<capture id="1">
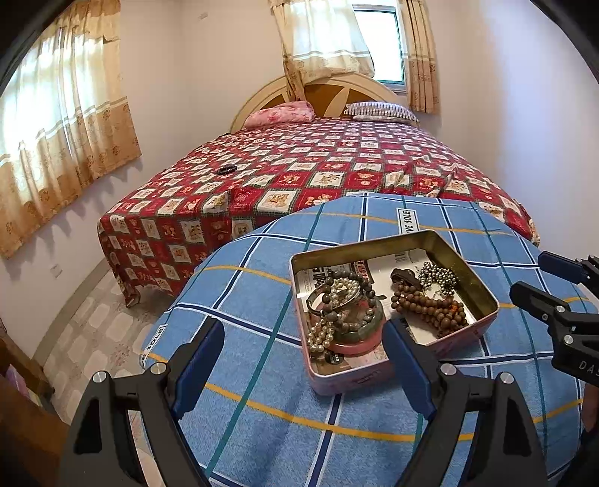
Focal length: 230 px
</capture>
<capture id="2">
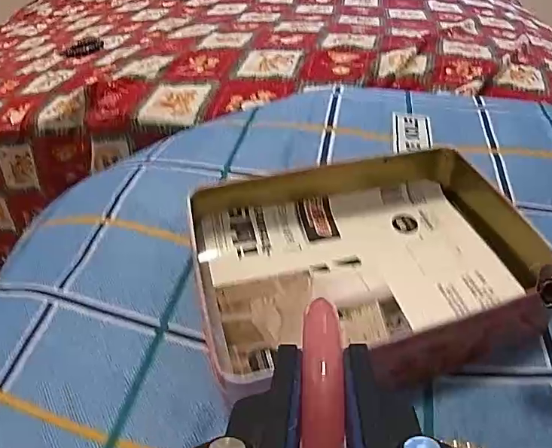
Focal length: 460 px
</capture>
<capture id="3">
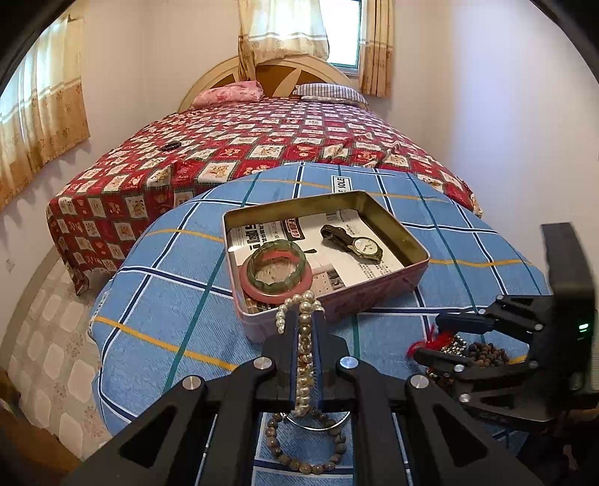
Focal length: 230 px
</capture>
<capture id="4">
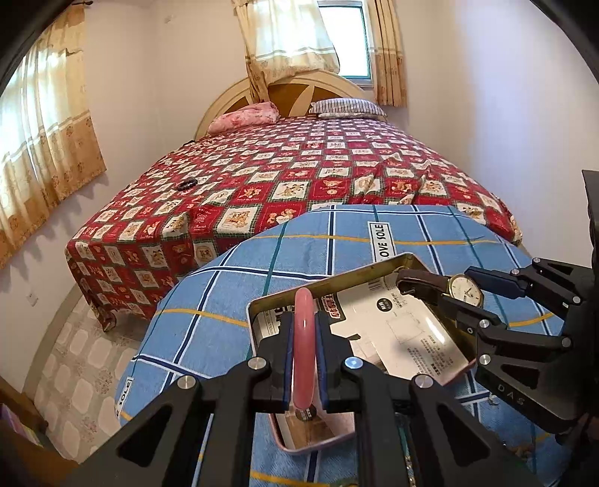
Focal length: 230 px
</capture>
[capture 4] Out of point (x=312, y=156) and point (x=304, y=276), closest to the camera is point (x=304, y=276).
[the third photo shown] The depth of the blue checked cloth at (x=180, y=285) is 22.8 cm.
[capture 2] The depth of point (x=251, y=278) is 29.7 cm.
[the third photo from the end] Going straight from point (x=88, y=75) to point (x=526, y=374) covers 68.4 cm.
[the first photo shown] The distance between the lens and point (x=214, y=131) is 225.5 cm.
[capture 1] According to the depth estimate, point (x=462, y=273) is 22.7 cm from the camera.
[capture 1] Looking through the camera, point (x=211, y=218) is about 57.0 cm away.
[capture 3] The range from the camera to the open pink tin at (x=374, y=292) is 20.8 cm.
